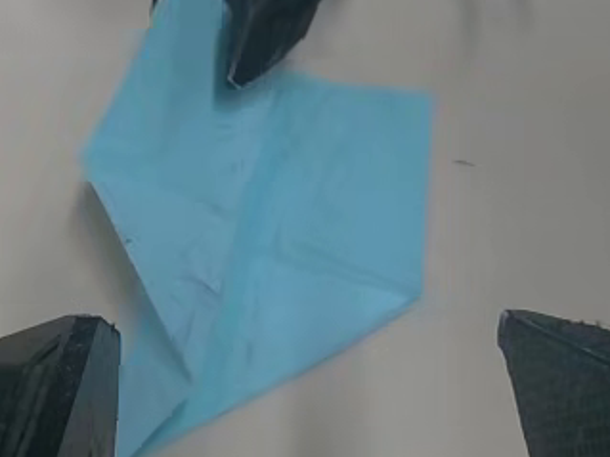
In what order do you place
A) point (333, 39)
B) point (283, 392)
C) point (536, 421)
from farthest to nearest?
point (333, 39) > point (283, 392) > point (536, 421)

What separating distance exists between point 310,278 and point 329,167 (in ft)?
0.12

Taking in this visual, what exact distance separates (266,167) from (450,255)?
0.06 metres

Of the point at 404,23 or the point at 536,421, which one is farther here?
the point at 404,23

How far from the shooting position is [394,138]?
0.23 m

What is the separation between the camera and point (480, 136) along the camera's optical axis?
0.24 meters

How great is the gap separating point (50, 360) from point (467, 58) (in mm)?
209

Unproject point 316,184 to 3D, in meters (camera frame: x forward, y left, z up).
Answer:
(0.218, -0.003, 0.012)

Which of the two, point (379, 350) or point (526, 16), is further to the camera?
point (526, 16)

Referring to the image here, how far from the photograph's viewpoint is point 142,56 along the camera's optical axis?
8.01 inches

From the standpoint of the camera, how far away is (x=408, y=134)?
232mm

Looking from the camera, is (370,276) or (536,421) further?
(370,276)

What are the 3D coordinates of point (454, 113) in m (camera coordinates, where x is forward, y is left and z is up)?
(0.239, -0.046, 0.035)

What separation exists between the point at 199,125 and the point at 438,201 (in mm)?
71

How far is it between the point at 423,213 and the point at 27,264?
0.11 metres

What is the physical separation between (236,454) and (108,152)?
8.5 cm

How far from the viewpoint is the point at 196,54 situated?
0.698 ft

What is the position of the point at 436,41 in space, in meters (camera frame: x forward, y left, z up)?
(0.258, -0.043, 0.062)

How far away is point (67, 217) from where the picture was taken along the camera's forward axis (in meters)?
0.21

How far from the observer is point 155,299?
0.607ft

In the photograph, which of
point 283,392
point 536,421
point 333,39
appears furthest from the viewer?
point 333,39

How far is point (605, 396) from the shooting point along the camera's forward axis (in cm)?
7.6

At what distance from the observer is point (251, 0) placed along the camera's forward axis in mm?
207
